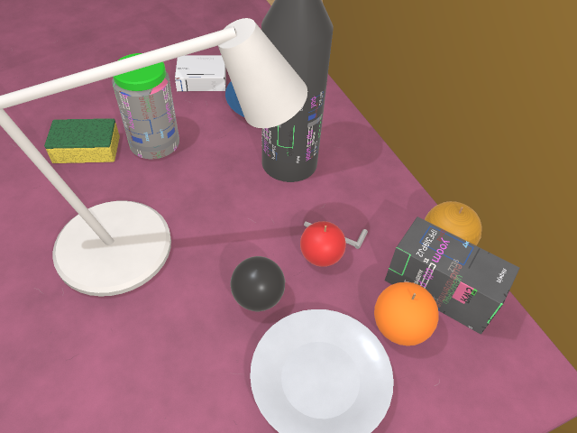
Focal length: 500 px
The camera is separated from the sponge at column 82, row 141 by 0.755 m.
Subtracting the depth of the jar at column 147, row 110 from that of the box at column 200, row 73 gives 0.177 m.
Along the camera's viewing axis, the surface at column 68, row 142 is 0.753 m out.
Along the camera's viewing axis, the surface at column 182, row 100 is 0.884 m out.
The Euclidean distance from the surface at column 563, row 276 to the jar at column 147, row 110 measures 0.794 m.
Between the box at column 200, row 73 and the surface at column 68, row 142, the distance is 0.260 m.
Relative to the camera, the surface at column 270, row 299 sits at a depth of 0.590 m.
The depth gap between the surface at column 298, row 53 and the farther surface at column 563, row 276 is 0.344 m.
